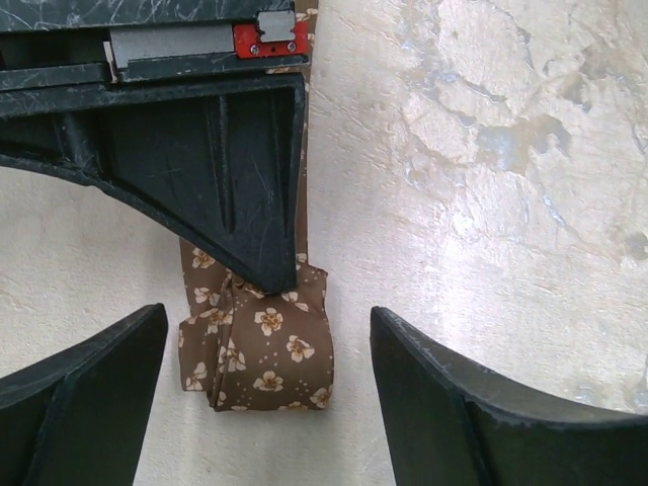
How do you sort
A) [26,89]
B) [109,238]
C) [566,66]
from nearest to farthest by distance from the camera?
[26,89], [109,238], [566,66]

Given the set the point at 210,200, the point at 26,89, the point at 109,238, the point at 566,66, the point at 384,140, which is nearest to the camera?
the point at 26,89

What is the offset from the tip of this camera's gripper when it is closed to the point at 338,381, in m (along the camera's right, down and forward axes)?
(0.025, 0.032, 0.036)

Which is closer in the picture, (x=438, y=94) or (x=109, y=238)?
(x=109, y=238)

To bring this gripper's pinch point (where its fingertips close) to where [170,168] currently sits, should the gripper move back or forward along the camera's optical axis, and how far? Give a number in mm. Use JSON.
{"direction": "back", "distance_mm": 20}

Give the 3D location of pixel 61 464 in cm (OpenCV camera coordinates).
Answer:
(-4.9, 4.1, 7.6)

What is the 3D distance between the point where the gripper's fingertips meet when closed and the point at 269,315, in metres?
0.009

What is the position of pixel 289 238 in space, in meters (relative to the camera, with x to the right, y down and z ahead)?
(-0.012, -0.002, 0.152)

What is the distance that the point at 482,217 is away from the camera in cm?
20.9

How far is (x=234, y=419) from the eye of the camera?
6.86 inches

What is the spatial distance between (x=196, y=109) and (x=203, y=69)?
2.0 centimetres

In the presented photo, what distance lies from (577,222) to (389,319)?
132mm

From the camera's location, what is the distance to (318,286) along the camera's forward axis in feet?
0.567

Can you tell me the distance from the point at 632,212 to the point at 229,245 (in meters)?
0.191

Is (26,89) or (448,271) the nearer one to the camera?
(26,89)

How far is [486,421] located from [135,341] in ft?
0.296

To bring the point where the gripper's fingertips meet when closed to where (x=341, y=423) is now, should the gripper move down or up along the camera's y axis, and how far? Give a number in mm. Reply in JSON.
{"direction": "down", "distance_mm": 48}

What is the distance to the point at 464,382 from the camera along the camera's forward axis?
8.6 centimetres

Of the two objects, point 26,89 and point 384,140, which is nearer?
point 26,89

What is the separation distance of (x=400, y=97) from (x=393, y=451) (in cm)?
16.5

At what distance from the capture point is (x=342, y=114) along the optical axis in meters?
0.217

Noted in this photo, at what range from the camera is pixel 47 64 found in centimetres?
9.7

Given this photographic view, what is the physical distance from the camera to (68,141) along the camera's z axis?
10.7 centimetres

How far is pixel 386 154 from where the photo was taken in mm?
213

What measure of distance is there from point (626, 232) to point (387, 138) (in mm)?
119

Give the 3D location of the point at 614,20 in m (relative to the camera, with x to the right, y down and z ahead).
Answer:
(0.155, -0.119, 0.246)

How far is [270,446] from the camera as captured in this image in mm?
173
